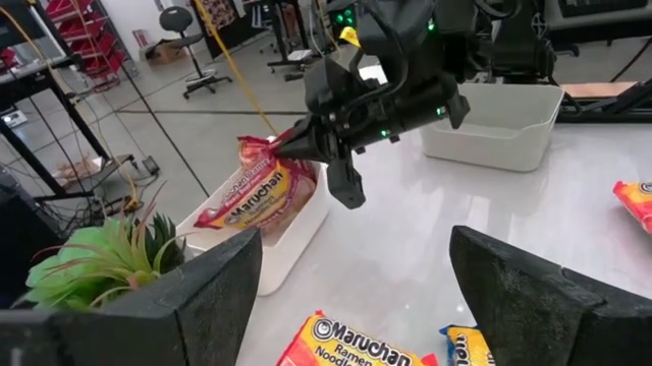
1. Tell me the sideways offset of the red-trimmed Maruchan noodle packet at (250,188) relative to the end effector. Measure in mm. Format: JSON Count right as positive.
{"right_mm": -114}
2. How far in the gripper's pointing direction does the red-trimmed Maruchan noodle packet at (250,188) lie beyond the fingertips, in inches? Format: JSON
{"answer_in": 12.2}
